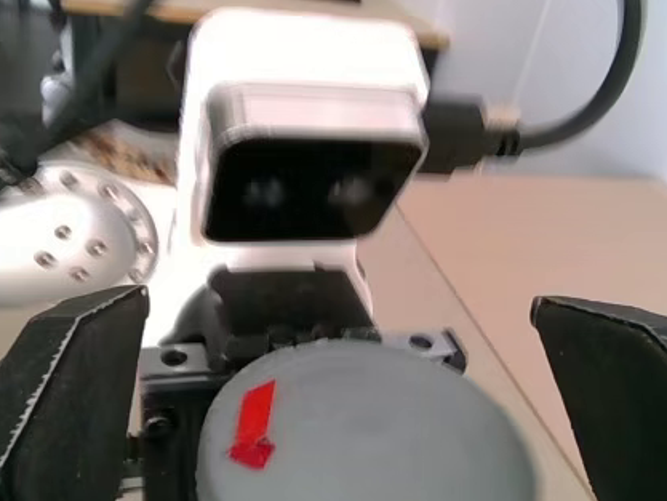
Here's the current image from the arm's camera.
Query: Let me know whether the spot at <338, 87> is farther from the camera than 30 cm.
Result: Nope.
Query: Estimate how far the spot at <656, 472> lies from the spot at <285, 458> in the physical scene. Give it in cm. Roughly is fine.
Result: 5 cm.
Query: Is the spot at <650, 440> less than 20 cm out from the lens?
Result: Yep.
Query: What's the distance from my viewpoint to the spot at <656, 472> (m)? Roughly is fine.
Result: 0.08 m.
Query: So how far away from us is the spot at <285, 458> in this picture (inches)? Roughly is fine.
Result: 4 in.
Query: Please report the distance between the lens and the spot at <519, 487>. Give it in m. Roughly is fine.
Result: 0.10 m.
